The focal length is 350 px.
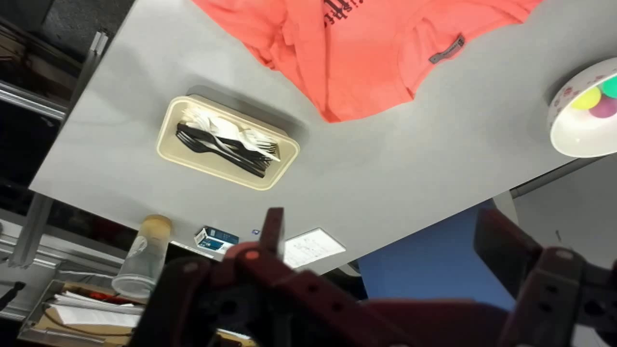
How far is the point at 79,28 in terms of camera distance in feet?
4.164

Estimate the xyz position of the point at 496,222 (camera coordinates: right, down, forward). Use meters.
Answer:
(0.075, 0.020, 0.141)

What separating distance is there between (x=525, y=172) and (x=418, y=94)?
0.352 meters

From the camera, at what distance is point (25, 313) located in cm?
112.5

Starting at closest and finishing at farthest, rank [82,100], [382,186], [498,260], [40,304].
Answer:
[498,260], [82,100], [382,186], [40,304]

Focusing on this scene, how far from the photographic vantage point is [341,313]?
8.3 cm

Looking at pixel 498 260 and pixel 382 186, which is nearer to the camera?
pixel 498 260

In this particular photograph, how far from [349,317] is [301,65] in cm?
48.1

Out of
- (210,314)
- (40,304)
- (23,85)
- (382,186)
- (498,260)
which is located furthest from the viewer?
(23,85)

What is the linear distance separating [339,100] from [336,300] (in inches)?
20.52

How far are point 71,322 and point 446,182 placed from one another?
3.812 ft

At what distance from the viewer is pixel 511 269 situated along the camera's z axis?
0.131 metres

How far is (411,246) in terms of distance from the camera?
114.8 centimetres

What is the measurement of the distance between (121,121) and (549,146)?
81.2 centimetres

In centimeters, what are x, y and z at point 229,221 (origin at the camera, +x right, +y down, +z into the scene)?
(-20.1, 12.0, 88.5)

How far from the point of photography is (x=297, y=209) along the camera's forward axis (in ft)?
2.804

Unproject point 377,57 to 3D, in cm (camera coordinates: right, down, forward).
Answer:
(10.1, -17.5, 52.7)

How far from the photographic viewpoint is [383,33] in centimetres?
49.4

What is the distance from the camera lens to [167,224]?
863mm

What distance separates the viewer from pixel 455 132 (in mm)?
665

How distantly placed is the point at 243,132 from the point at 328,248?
0.517 meters

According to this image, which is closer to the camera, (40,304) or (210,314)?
(210,314)

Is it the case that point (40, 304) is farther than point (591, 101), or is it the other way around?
point (40, 304)
